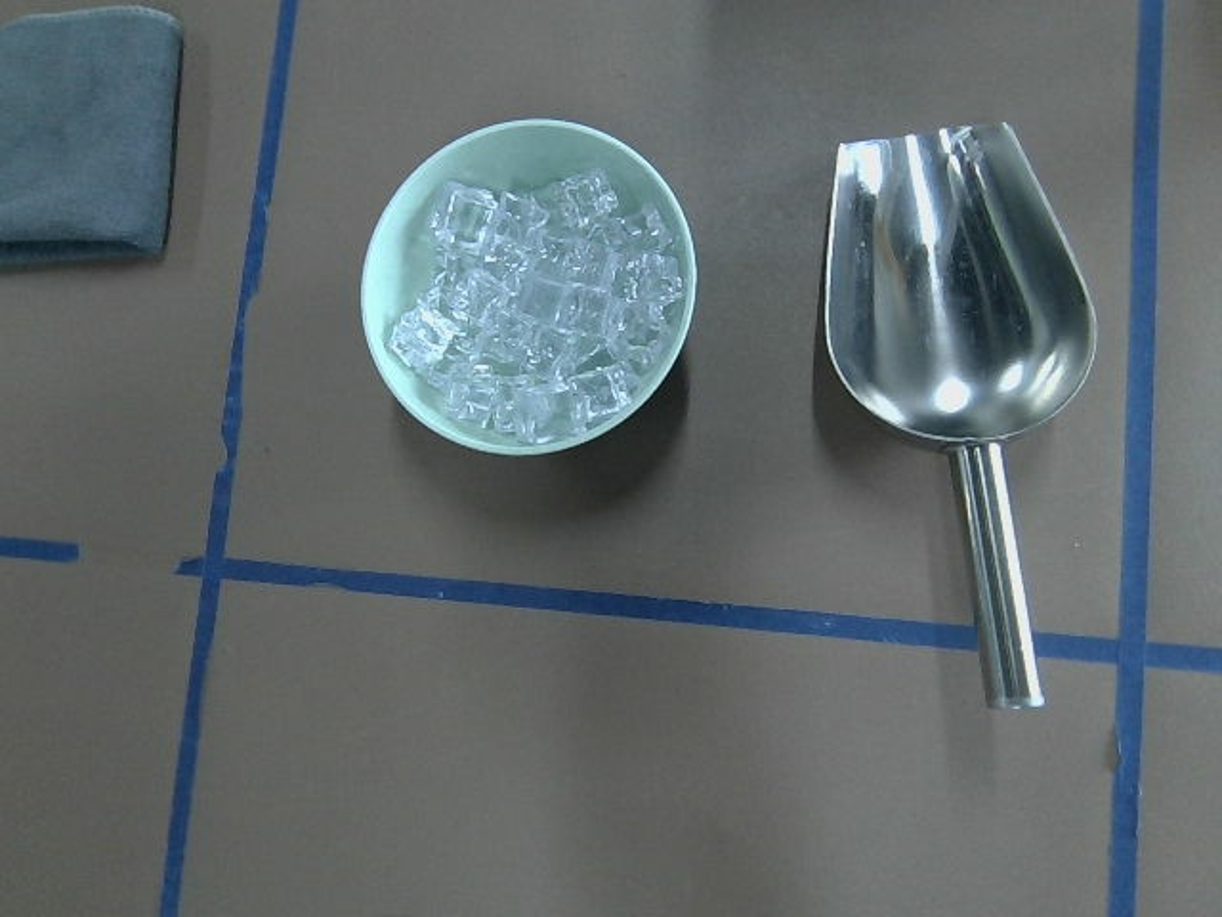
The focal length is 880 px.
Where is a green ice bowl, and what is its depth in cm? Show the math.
Position in the image: (520, 153)
Edges: (361, 286), (694, 286)
Span in the image = 694 - 361 = 333 px
Real span ≈ 13.4 cm
Distance = focal length × real span / span in the image = 880 × 13.4 / 333 = 35.4 cm
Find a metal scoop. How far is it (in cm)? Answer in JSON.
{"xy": [957, 304], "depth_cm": 35.2}
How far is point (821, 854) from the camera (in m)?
0.361
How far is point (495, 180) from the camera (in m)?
0.375
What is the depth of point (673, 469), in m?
0.387
